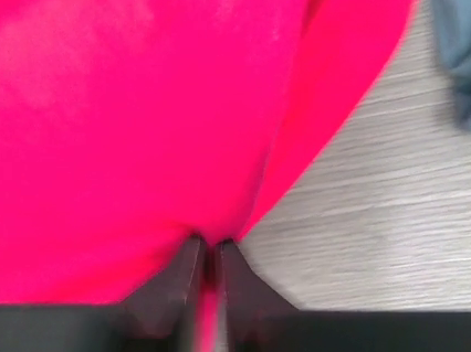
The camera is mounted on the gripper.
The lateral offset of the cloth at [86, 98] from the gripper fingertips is 2.5 inches left.
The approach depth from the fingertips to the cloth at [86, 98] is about 3.9 inches.
